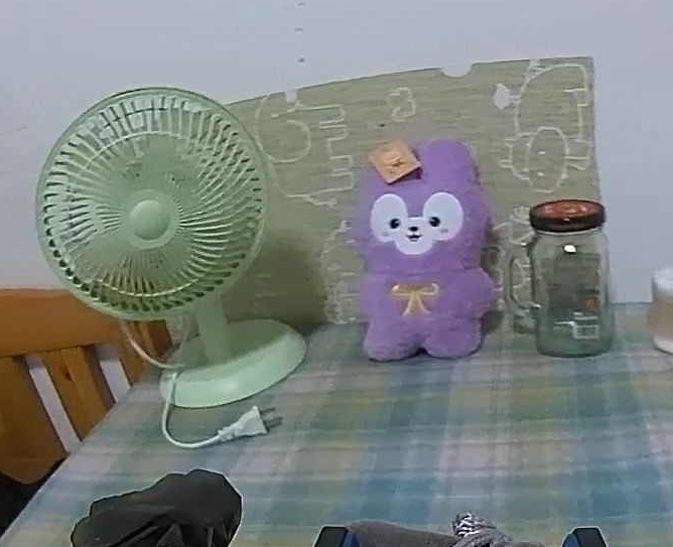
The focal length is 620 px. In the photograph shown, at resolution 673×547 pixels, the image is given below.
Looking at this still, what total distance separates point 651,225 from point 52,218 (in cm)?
60.7

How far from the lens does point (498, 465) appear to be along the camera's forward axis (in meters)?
0.437

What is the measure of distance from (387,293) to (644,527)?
13.56 inches

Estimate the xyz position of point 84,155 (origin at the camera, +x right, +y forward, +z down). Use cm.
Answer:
(-22.7, 51.8, -11.1)

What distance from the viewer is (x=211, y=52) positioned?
0.686 metres

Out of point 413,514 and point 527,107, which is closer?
point 413,514

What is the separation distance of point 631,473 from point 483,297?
257 millimetres

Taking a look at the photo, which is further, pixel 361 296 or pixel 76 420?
pixel 76 420

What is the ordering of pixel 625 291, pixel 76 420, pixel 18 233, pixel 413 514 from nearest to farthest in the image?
pixel 413 514 → pixel 625 291 → pixel 18 233 → pixel 76 420

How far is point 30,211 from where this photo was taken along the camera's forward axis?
2.708 feet

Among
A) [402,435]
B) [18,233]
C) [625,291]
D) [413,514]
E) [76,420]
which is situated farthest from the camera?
[76,420]

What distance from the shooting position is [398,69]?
641 millimetres

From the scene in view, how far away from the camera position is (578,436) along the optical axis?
0.447 metres

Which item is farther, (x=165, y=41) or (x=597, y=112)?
(x=165, y=41)

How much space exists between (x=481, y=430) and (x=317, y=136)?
1.233ft

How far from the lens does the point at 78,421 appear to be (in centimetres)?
91.9

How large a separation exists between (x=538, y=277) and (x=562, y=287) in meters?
0.025

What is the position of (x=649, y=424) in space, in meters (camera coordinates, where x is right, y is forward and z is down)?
(0.248, 0.439, 0.116)

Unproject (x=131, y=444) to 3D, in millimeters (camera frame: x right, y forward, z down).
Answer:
(-213, 592, 163)

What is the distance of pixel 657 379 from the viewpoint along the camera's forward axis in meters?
0.495

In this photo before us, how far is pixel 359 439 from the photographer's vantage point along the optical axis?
514mm

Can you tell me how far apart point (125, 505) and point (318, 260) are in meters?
0.617

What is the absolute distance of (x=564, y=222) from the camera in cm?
52.9
